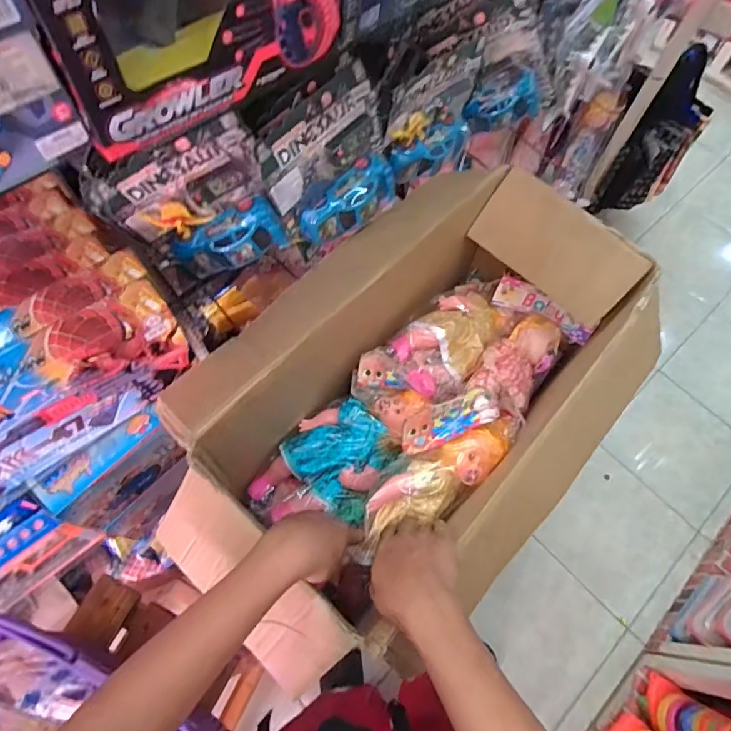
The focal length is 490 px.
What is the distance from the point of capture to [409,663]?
0.48 meters

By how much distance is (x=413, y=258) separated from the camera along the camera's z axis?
71.2 cm

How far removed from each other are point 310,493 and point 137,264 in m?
0.40

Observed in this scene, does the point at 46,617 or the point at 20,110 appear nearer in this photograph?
the point at 20,110

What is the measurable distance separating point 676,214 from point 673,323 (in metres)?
0.55

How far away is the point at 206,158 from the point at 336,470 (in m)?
0.47

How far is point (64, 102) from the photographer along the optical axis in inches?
14.66

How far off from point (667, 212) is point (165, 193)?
7.048 ft

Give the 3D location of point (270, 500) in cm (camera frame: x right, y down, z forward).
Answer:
(-14.6, 20.7, 76.0)

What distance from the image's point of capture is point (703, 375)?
1755 millimetres

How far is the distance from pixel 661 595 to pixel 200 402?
147.9 cm

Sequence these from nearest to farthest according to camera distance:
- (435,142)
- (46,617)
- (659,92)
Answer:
(435,142), (46,617), (659,92)

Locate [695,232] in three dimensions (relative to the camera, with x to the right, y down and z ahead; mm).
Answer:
(1361, -547, 2032)

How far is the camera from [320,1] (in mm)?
437

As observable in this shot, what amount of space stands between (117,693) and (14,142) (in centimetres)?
43.9

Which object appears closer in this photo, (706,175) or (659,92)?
(659,92)

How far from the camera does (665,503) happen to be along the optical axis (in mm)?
1543

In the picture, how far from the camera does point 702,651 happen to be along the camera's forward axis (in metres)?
1.19

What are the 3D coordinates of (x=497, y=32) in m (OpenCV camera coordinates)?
(0.204, -0.515, 0.764)

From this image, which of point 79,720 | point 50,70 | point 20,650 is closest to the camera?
point 50,70

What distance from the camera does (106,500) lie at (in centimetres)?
75.9

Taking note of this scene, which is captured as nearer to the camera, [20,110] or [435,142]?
[20,110]

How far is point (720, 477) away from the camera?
5.168 ft
